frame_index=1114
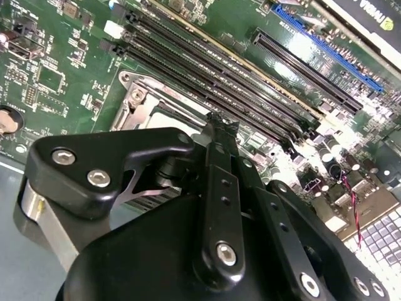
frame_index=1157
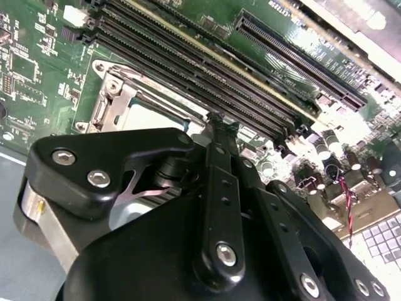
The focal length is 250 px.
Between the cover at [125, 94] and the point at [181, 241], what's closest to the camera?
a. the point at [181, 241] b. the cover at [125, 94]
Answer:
a.
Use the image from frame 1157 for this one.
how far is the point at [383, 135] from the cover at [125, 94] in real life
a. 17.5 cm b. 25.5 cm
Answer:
a.
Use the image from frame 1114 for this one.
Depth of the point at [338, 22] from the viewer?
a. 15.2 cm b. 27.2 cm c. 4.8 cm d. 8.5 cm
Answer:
d.
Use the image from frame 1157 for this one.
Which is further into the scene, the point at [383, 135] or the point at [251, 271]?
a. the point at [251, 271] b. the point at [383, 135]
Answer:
b.
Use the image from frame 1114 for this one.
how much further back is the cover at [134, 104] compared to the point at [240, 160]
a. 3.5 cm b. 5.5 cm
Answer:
b.
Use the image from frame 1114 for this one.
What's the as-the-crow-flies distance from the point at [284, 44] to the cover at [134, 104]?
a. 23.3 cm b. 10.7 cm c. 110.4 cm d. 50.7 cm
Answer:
b.
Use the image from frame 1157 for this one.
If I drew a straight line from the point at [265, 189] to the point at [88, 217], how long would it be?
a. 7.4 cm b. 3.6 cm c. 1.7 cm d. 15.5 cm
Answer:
a.
